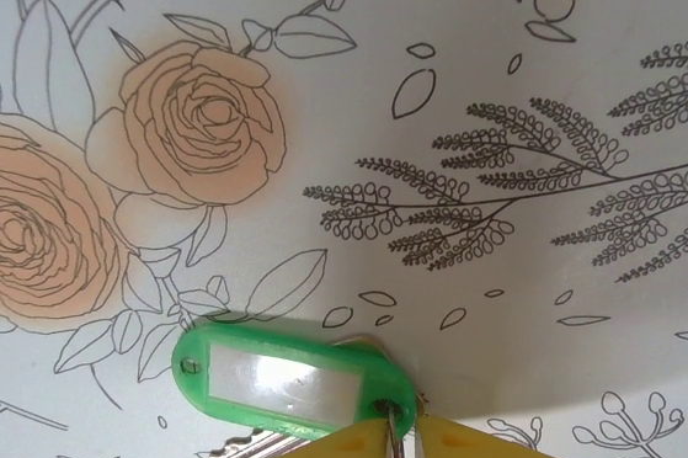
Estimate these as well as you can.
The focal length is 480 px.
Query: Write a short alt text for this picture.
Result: Yellow gripper fingers at a green key tag on a white floral-patterned surface.
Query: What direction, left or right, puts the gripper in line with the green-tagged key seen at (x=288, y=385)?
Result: left
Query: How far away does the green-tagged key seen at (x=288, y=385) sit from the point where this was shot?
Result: 95 mm
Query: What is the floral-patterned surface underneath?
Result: It is underneath the green tag and the key attached to it.
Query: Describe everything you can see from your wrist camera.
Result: A green plastic tag with a blank, shiny label window lies at the bottom of the view, with part of a metal key visible below it. Two yellow gripper fingers reach in from the bottom edge, close to the tag's ring. The pale surface underneath is printed with line-drawn leaves and sprigs, along with peach-coloured roses on the left.
